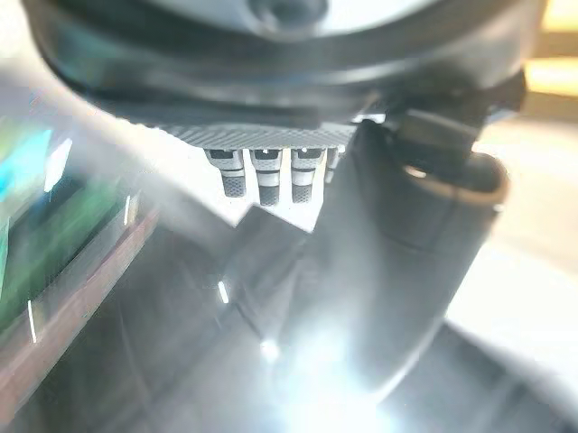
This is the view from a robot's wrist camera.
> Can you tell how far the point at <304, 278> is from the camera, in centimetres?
7.0 cm
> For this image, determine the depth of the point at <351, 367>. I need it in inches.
2.7 in
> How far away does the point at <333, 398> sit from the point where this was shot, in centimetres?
7.6 cm
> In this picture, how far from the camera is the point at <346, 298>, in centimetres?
6.2 cm
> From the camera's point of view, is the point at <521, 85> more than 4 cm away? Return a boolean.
True
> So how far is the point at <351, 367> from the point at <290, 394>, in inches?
1.2 in
